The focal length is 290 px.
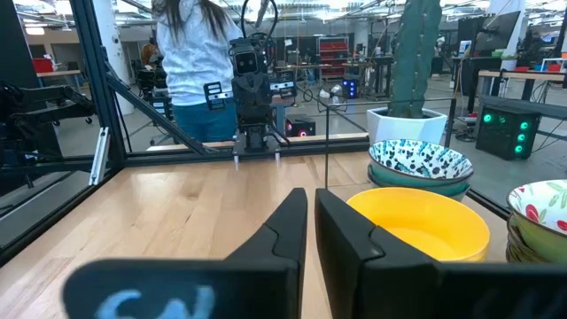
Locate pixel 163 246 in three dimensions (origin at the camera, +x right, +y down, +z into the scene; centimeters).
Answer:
(-18.1, 13.2, 44.5)

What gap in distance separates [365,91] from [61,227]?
14.949 ft

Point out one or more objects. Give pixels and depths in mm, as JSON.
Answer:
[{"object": "person", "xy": [200, 72], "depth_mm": 1145}]

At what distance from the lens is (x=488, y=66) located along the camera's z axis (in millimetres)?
2914

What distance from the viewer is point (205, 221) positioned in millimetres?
514

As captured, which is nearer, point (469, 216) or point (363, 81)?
point (469, 216)

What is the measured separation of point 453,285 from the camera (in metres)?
0.04

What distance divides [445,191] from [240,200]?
375 mm

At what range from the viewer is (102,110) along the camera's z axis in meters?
0.78

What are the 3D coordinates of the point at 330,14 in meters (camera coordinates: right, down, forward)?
(0.738, -2.201, 4.366)

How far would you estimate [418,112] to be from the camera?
0.55m

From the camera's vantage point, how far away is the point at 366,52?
15.087 feet

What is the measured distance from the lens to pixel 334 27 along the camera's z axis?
4.44 metres

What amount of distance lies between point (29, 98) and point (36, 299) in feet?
2.15

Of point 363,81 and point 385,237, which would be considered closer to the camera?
point 385,237

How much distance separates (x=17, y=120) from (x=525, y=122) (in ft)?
11.53

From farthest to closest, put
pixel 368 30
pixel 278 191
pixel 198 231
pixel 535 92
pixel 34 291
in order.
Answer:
pixel 368 30 → pixel 535 92 → pixel 278 191 → pixel 198 231 → pixel 34 291

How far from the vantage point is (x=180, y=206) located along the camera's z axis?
0.57 m
